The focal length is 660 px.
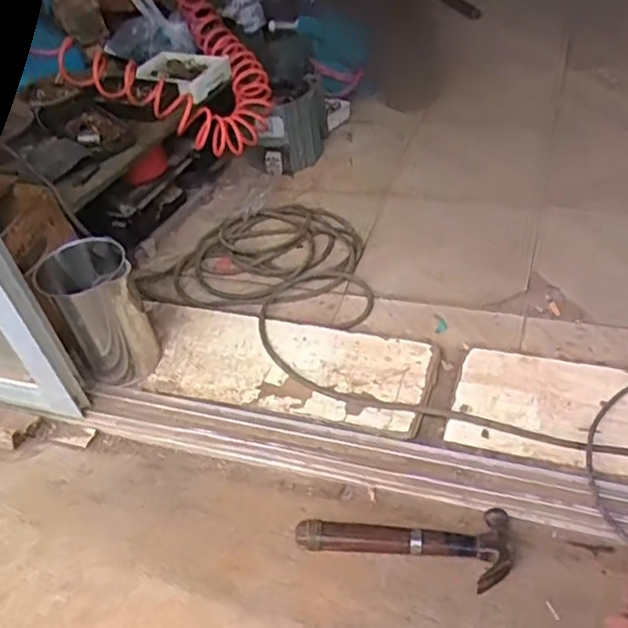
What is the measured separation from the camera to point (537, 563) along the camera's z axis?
0.78 meters

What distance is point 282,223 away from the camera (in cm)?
147.5

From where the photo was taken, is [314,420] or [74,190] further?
[74,190]

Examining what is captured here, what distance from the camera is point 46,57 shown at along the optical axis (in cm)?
148.7

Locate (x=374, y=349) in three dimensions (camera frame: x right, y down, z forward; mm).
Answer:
(102, 60, 1107)

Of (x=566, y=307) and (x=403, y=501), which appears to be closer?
(x=403, y=501)

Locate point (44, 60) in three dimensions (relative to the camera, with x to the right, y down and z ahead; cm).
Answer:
(-60.9, -57.3, 148.9)

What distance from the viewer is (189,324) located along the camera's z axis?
119.8 cm

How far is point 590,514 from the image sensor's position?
2.674 ft

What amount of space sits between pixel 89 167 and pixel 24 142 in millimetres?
212

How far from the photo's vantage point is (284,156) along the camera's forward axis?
5.480 feet

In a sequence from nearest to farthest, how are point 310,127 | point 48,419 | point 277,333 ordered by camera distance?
point 48,419
point 277,333
point 310,127

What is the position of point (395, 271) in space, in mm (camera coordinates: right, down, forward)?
(162, -85, 1303)

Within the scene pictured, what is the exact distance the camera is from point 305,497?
89.6 centimetres

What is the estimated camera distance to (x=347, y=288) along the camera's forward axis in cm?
128.0

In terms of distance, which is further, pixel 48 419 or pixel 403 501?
pixel 48 419

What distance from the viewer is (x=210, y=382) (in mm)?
1092

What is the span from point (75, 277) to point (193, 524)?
456 mm

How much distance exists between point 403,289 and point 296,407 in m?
0.37

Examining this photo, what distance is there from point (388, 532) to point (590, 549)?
24.6 cm

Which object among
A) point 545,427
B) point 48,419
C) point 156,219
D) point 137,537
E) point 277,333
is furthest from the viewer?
point 156,219

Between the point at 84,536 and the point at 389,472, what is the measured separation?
15.74 inches

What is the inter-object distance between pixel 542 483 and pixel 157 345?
0.67 metres
